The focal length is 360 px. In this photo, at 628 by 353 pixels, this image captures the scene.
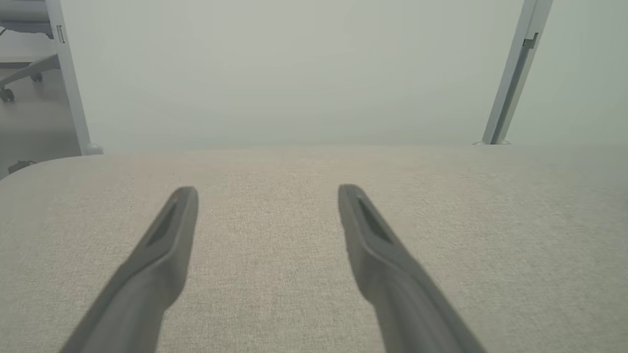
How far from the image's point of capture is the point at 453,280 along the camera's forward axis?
302 mm

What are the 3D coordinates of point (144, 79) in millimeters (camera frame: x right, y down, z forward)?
(-365, -211, 725)

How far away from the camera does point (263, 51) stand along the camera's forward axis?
74.1 centimetres

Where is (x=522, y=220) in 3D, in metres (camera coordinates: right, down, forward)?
(0.214, 0.045, 0.386)

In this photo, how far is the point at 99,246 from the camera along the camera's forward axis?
302mm

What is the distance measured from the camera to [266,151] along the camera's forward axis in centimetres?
50.0

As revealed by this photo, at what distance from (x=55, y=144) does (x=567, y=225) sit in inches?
72.05

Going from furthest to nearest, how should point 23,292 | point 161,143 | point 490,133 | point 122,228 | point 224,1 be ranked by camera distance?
1. point 490,133
2. point 161,143
3. point 224,1
4. point 122,228
5. point 23,292

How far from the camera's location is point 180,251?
0.080 metres

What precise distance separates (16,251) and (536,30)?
1.017 m

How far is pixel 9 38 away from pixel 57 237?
2.964m

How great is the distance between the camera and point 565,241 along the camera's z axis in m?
0.362

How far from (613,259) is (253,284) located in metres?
0.333

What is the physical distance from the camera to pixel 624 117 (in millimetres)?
978

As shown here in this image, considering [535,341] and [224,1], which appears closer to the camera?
[535,341]

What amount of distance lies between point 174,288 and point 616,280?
0.388m

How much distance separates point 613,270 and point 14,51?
333.3 cm

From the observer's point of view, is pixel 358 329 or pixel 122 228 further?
pixel 122 228

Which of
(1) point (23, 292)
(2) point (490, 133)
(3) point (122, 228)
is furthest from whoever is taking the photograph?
(2) point (490, 133)

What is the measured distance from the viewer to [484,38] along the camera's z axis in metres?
0.813

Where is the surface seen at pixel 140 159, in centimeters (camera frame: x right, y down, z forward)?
(-23.5, -2.3, 45.6)

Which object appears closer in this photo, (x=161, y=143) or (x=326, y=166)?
(x=326, y=166)

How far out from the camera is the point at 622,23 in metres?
0.852
